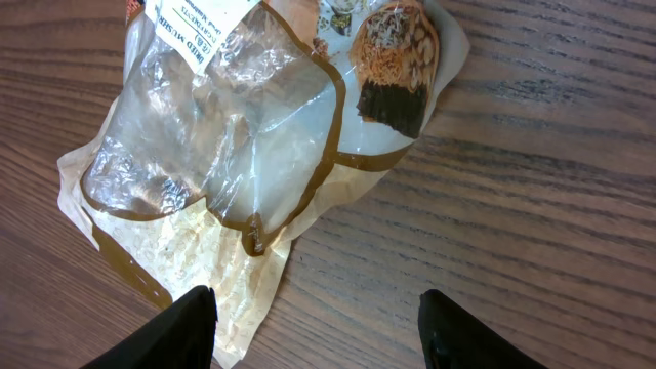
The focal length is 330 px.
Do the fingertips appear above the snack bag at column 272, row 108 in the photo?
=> no
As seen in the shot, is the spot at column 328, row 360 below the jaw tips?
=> yes
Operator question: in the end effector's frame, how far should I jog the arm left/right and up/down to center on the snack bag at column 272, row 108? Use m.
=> left by 0.020m, up by 0.044m
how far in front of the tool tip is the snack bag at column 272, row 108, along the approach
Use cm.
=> around 5.5cm
